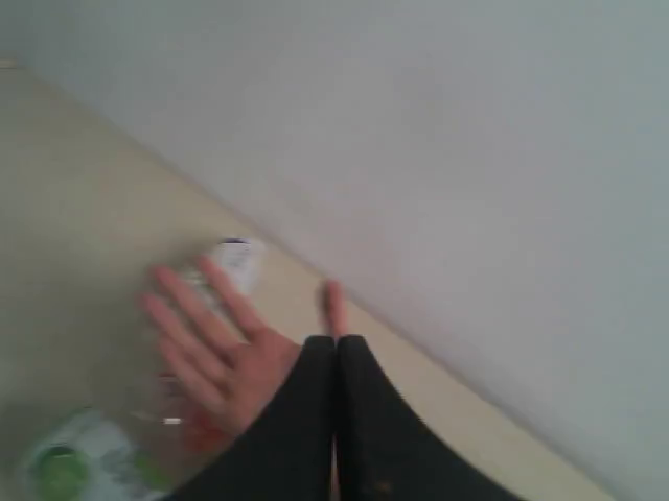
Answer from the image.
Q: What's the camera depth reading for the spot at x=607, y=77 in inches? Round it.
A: 19 inches.
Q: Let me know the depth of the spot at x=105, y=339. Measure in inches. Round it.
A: 20 inches.
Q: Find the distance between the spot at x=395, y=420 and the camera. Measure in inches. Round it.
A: 3 inches.
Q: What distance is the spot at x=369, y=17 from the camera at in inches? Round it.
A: 23 inches.
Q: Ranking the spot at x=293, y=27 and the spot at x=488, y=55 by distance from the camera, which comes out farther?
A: The spot at x=293, y=27.
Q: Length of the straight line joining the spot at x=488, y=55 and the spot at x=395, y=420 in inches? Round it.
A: 20 inches.
